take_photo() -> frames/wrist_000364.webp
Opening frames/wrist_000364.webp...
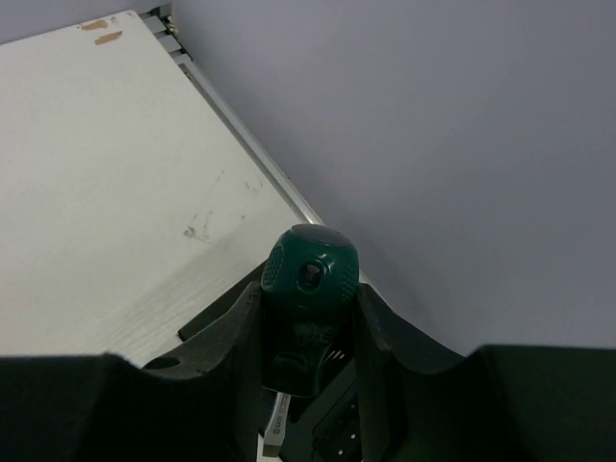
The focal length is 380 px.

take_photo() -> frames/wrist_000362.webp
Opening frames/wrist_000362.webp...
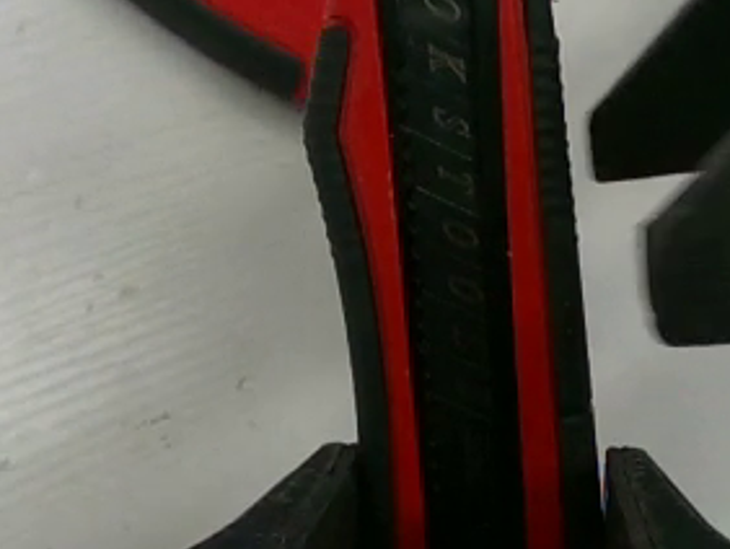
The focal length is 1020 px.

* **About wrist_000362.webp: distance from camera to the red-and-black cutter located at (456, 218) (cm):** 13
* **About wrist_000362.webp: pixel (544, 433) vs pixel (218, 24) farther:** pixel (218, 24)
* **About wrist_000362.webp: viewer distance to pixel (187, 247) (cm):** 26
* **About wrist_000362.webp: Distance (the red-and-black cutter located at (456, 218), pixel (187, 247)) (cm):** 15
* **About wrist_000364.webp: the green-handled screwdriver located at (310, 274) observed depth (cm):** 13
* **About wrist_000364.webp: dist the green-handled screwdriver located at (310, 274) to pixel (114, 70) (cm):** 38
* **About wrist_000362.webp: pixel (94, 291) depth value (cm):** 25
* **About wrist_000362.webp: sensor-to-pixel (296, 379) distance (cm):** 26
